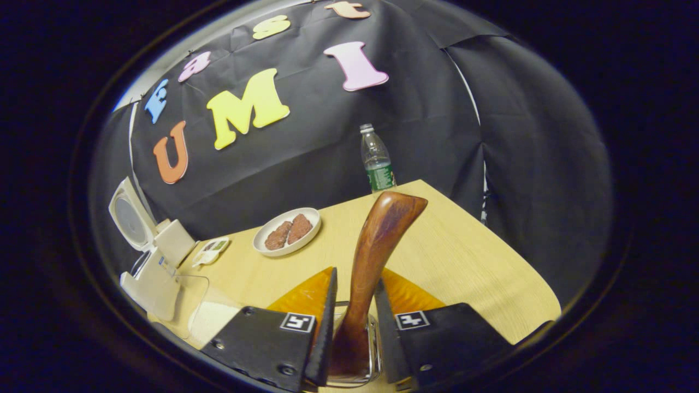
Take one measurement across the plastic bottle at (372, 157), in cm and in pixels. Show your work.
Physical size ≈ 6.1 cm
Opposite edges: (362, 160), (388, 153)
Size in the image = √((388 - 362)² + (160 - 153)²) = 27 px
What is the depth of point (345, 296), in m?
0.21
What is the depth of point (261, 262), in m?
0.34
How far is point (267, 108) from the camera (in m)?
0.50
